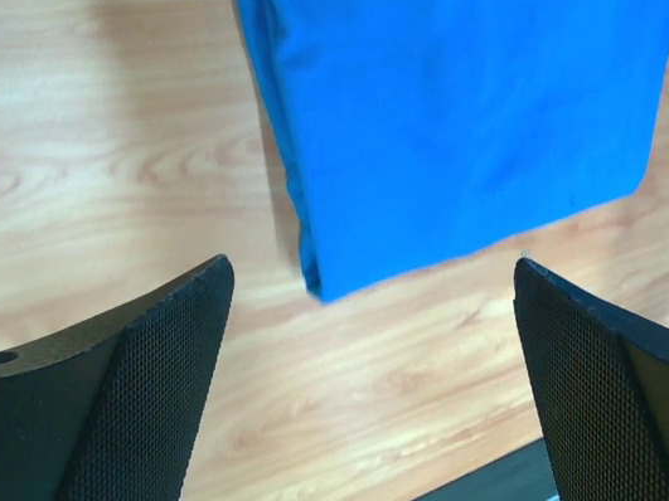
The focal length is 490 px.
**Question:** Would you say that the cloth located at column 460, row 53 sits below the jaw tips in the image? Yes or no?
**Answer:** No.

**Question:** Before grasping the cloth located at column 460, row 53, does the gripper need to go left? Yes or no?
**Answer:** no

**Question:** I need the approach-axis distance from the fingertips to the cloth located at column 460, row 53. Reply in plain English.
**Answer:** The forward distance from the fingertips along the tool axis to the cloth located at column 460, row 53 is 140 millimetres.

